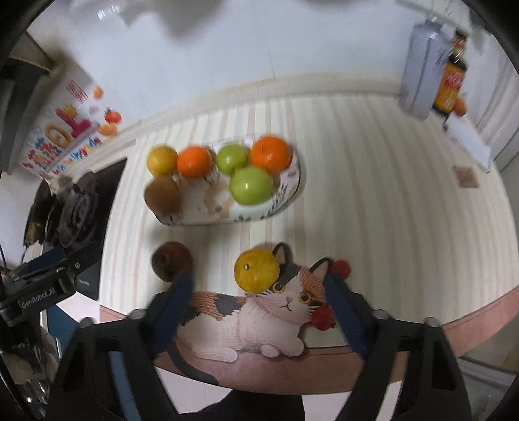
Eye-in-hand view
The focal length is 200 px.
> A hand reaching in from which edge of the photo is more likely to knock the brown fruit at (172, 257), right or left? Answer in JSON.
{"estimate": "left"}
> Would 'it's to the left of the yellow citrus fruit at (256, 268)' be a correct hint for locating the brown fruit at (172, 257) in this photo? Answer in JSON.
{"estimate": "yes"}
